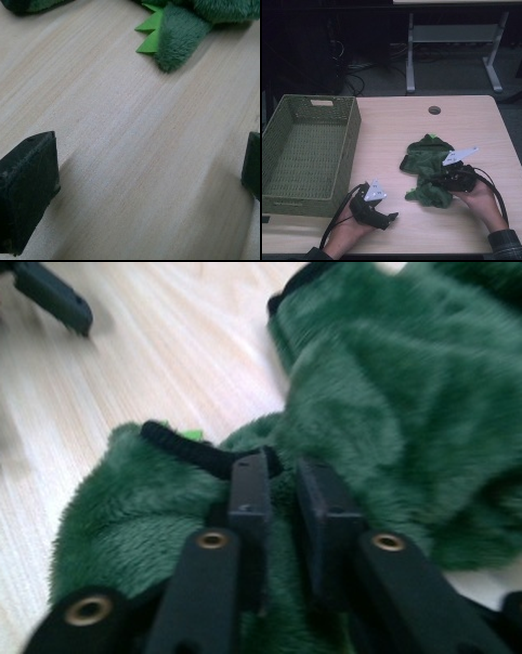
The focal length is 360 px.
**Question:** Say which is more distant from the camera: the spot at (53, 402) or the green plush at (428, 385).
A: the green plush at (428, 385)
B: the spot at (53, 402)
**Answer:** B

**Question:** Say which is more distant from the camera: the spot at (225, 592) or the spot at (25, 573).
A: the spot at (25, 573)
B: the spot at (225, 592)
**Answer:** A

**Question:** Say which is more distant from the camera: the spot at (33, 429) or the spot at (416, 383).
A: the spot at (33, 429)
B: the spot at (416, 383)
**Answer:** A

**Question:** Say which is more distant from the camera: the spot at (418, 312) or the spot at (282, 455).
A: the spot at (282, 455)
B: the spot at (418, 312)
**Answer:** B

**Question:** Find the distance between the spot at (416, 383) and the spot at (282, 455).
A: 5.7 in
B: 3.8 in
C: 2.6 in
D: 1.7 in
**Answer:** D

**Question:** Next, the distance between the green plush at (428, 385) and the spot at (53, 402).
A: 1.6 in
B: 3.3 in
C: 6.9 in
D: 14.5 in
**Answer:** C

**Question:** dist the spot at (25, 573) to the spot at (225, 592)?
A: 5.1 in
B: 10.0 in
C: 19.5 in
D: 2.6 in
**Answer:** A

